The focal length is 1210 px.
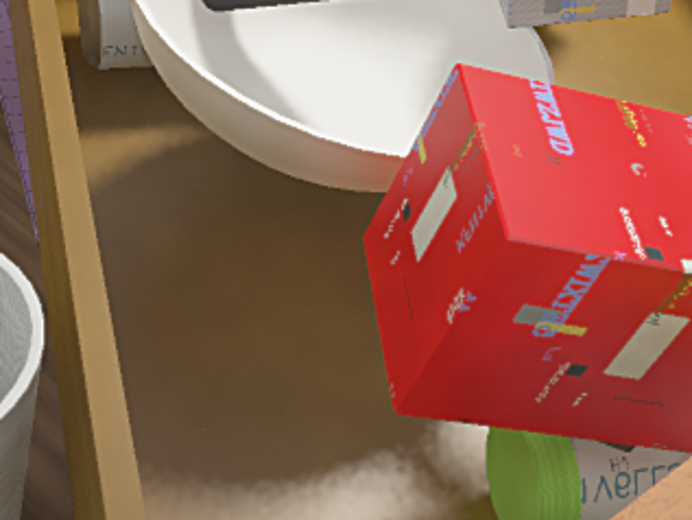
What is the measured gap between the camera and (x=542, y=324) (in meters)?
0.34

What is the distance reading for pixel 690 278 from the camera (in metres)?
0.33

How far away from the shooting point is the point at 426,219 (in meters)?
0.36

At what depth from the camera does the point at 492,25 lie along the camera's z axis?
1.781 ft

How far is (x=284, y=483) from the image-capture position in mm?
431

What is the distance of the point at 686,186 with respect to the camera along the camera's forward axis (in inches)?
14.01

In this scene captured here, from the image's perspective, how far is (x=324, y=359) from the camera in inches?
18.63

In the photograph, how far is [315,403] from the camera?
458mm
